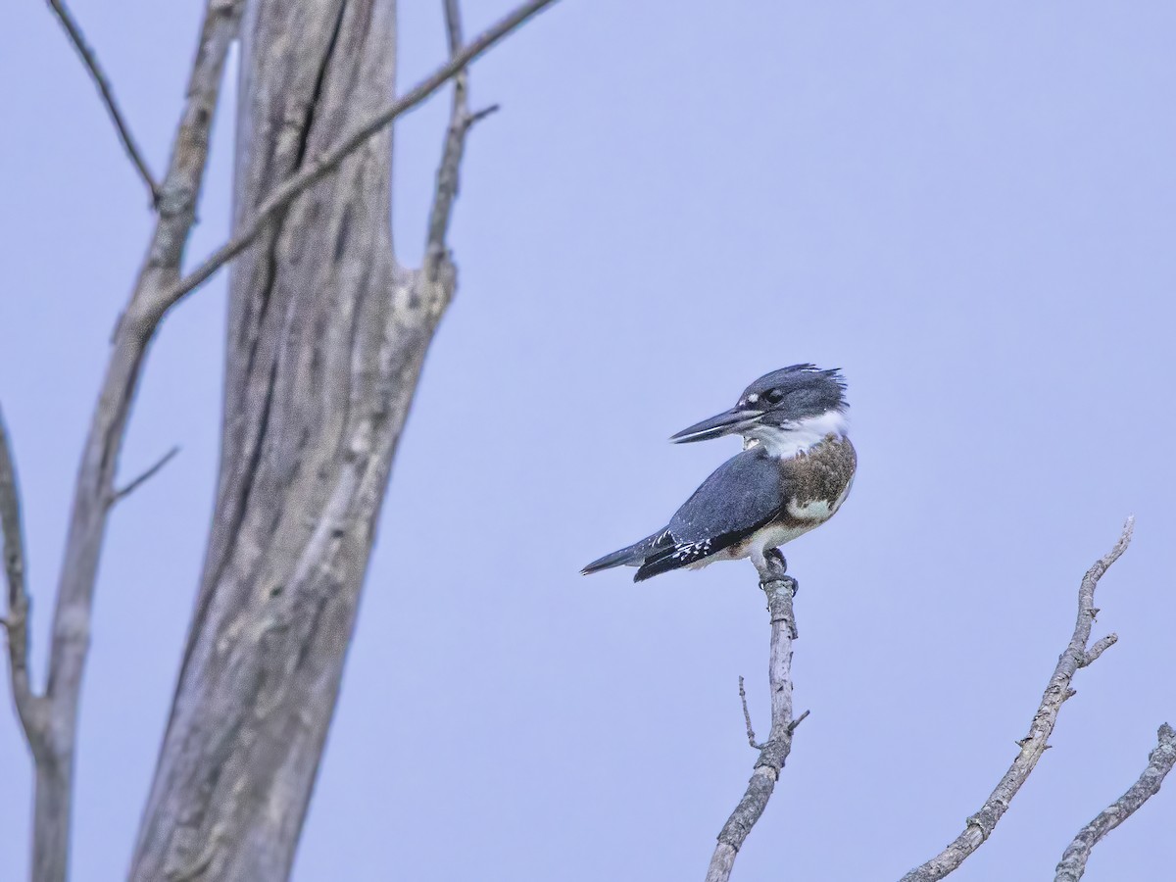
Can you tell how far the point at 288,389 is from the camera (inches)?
43.2 in
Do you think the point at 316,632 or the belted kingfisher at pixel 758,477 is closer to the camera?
The point at 316,632
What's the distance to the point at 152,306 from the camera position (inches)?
41.5 in
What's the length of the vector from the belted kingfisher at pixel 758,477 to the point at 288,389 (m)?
0.629 m
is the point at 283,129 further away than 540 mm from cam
Yes
